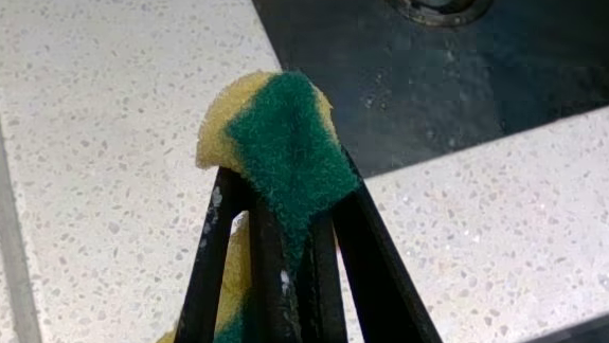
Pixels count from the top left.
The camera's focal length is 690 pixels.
Prompt: Pixel column 311, row 46 vs pixel column 453, row 223, which is nearer the lens?
Response: pixel column 453, row 223

Prompt: Camera distance of pixel column 529, row 118? (in inches) Number only.
Response: 24.8

Prompt: Judging from the image, how far is pixel column 174, row 68 from pixel column 165, row 192? (in inches) Number only.
Response: 3.1

Prompt: From the camera, how far is pixel column 74, row 83? (in inches) Number only.
Response: 14.7

Prompt: Where along the depth axis is pixel column 165, row 192, counting from the camera? (in inches) Number only.
Response: 13.7

